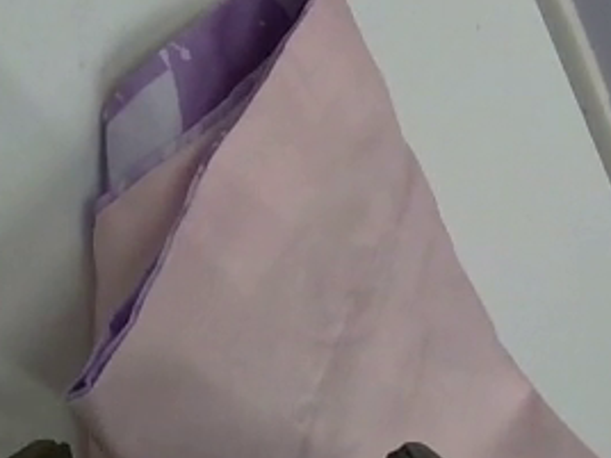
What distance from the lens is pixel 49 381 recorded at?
0.154 metres

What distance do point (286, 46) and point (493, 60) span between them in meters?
0.119

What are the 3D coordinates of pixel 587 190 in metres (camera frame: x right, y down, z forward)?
(0.107, -0.014, 0.351)

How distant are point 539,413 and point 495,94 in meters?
0.100

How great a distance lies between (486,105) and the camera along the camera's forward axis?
285mm

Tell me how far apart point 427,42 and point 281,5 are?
6.8cm

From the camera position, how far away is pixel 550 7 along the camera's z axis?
1.101ft

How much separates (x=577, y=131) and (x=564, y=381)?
9.3 centimetres

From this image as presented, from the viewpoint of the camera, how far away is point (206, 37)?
181 mm

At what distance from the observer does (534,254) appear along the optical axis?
1.021 feet

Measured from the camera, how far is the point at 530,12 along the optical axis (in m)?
0.308

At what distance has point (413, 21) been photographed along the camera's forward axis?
0.250m

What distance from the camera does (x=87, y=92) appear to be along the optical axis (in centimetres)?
16.3

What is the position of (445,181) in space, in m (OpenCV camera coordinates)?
(0.040, -0.013, 0.264)

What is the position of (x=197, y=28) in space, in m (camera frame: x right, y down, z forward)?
(-0.021, -0.038, 0.179)

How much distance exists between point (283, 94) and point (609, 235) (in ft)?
0.744

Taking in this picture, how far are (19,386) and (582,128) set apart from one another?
256 mm

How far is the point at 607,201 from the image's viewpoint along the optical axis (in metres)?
0.367
